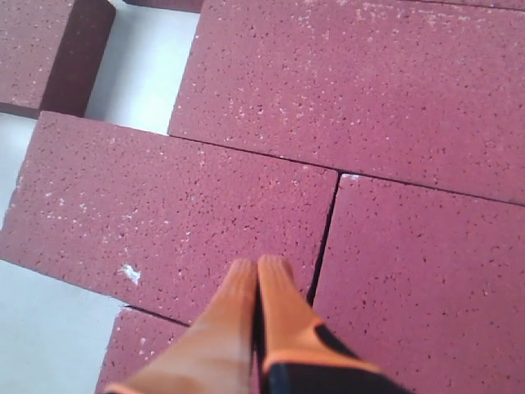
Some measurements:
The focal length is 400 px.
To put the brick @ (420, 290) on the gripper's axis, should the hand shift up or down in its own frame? Down
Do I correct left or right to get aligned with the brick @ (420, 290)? Right
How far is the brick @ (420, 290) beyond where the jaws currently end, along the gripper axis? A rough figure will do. Approximately 0.09 meters
